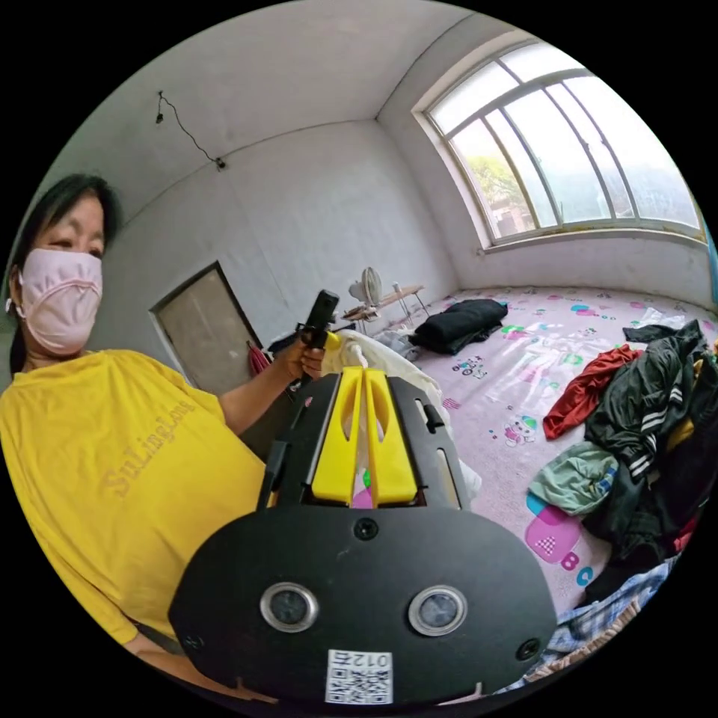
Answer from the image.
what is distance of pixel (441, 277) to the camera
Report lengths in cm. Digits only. 226.0
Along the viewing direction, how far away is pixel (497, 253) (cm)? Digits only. 161.9
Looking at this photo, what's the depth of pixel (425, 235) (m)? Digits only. 2.075
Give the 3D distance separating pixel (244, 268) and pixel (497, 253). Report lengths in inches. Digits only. 94.4
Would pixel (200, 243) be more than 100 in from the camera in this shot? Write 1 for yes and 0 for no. 0
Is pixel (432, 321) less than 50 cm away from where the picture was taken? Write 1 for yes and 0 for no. 0
